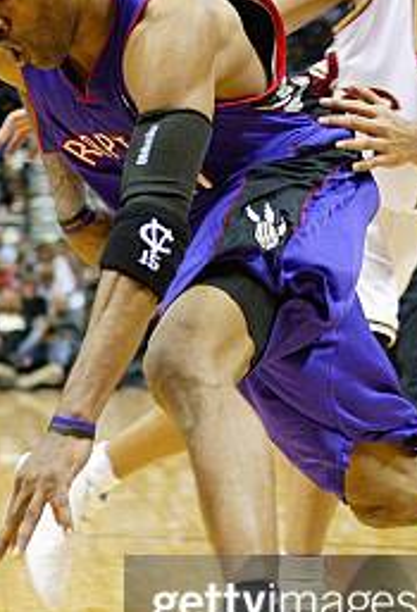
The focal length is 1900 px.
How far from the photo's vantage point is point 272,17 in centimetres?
358

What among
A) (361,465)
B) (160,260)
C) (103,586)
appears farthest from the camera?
(103,586)

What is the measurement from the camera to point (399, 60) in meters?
4.33

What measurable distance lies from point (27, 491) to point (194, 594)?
240cm

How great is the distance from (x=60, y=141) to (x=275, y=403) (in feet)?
2.14

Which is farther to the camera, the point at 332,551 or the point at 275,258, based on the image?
the point at 332,551

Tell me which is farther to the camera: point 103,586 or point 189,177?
point 103,586

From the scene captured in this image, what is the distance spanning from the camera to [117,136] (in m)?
3.50

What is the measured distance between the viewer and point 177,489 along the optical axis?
28.1 ft

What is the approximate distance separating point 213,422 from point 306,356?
1.18 feet

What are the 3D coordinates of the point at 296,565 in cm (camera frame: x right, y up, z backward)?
(20, -59, -426)

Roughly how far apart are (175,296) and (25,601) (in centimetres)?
207

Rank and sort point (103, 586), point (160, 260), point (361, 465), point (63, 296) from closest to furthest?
point (160, 260)
point (361, 465)
point (103, 586)
point (63, 296)

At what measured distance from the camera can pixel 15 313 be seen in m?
19.2

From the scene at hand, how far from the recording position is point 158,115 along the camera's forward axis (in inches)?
123

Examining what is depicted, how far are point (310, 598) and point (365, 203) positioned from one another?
1009mm

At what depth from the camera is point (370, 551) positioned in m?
6.31

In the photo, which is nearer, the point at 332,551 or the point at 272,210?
the point at 272,210

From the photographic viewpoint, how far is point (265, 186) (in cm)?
350

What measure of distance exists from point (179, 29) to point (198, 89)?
0.38 ft

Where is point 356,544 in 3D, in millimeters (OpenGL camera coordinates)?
(510, -823, -6534)

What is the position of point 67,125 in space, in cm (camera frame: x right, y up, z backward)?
(-26, 34, -356)

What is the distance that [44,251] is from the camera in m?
20.4
